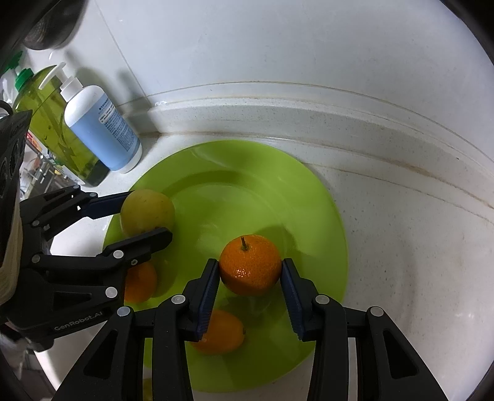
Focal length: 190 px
Input: Does the orange at (249, 259) have a width below 0.6 in?
Output: Nope.
Input: What camera-frame translation would place the orange at (249, 259) exactly where the green plate at (227, 190) is (left/right, up/down, forward/back)? Answer in inches.
Output: Left 0.8 in, up 1.8 in and forward 2.6 in.
